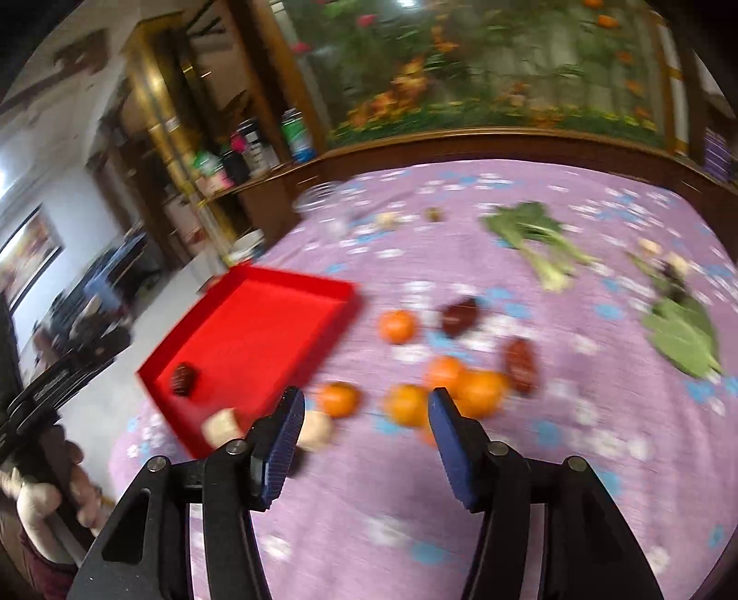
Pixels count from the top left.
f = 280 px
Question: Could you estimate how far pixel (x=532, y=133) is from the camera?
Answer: 0.819 meters

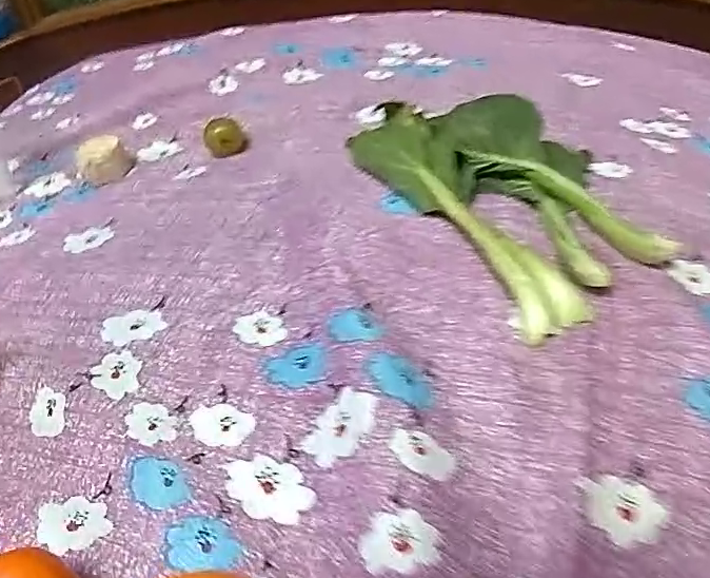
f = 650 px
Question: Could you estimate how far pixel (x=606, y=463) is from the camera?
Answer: 0.170 meters

